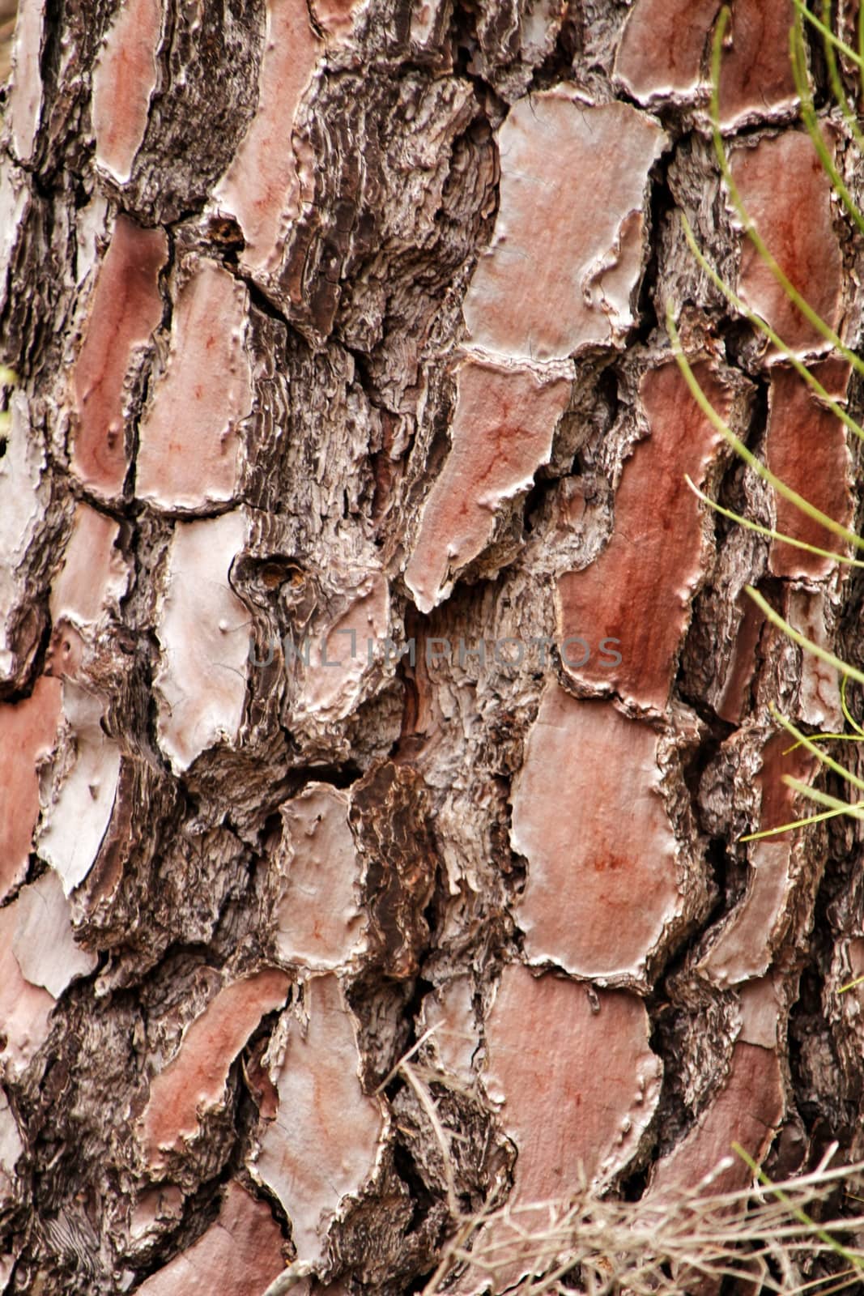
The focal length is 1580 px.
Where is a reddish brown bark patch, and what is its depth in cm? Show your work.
Location: (647, 548)
Edge pixels: (613, 688), (699, 367)
Size in the image = sqrt((699 - 613)**2 + (688 - 367)**2) = 332 px
Physical size ~ 9.6 cm
Depth = focal length * physical size / size in the image = 1580 * 9.6 / 332 = 45.7 cm
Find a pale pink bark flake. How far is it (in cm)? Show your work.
Location: (593, 840)
Edge pixels: (578, 700), (604, 975)
Size in the image = sqrt((604 - 578)**2 + (975 - 700)**2) = 276 px
Physical size ~ 8.0 cm
Depth = focal length * physical size / size in the image = 1580 * 8.0 / 276 = 45.8 cm
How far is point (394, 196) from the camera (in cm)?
45.6
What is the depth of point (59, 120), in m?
0.478
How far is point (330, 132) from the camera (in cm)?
45.1
